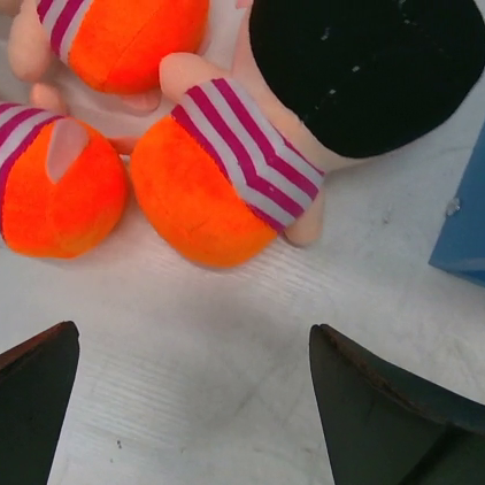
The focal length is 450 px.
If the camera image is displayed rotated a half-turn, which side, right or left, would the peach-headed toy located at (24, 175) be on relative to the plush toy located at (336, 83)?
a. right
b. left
a
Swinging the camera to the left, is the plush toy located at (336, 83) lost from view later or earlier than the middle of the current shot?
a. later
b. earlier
b
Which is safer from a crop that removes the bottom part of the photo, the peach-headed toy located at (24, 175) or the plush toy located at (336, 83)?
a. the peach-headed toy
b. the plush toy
b
